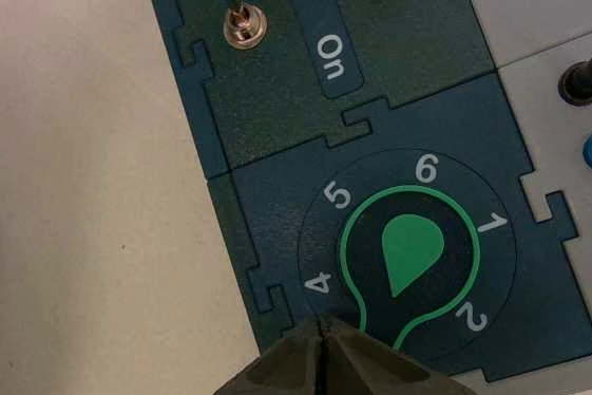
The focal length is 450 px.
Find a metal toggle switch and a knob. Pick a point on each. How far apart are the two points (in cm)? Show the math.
Metal toggle switch: pixel (244, 23), depth ≈ 16.4 cm
Knob: pixel (412, 256), depth ≈ 13.4 cm
Offset in the image plane ≈ 10.0 cm
Depth offset = 16.4 - 13.4 = 3.0 cm
Distance = sqrt(offset in the image plane^2 + depth offset^2) = sqrt(10.0^2 + 3.0^2) = 10.4 cm
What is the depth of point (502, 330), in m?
0.147
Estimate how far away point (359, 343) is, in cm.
11.1
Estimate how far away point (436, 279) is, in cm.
13.7
